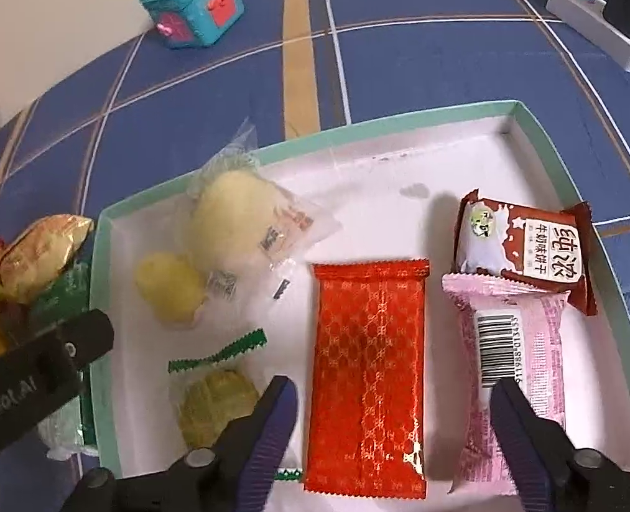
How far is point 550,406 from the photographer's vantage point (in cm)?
12.7

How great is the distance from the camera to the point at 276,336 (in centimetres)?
20.5

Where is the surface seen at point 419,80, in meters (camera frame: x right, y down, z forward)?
(0.072, -0.132, 0.257)

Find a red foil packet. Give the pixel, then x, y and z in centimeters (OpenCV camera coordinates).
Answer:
(367, 372), at (2.4, 5.6, 17.5)

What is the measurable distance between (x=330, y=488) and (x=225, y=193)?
15.2cm

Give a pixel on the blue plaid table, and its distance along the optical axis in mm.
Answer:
(415, 42), 276 mm

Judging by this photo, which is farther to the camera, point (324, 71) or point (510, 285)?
point (324, 71)

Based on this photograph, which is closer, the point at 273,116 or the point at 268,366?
the point at 268,366

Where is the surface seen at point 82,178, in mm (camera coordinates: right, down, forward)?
(-220, -73, 305)

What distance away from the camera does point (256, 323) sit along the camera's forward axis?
21.0cm

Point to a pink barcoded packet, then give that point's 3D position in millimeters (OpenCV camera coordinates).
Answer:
(507,341), at (79, 35, 142)

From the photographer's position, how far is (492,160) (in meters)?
0.218

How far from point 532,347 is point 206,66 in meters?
0.346

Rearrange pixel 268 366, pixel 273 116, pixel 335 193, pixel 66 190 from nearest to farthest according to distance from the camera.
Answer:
1. pixel 268 366
2. pixel 335 193
3. pixel 273 116
4. pixel 66 190

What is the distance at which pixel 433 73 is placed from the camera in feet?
0.844

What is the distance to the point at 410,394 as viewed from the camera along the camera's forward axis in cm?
16.7

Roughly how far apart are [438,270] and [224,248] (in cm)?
11.2

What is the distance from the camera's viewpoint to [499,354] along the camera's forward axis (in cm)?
14.1

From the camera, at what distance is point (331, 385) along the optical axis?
0.178 m

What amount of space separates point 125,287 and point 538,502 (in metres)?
0.257
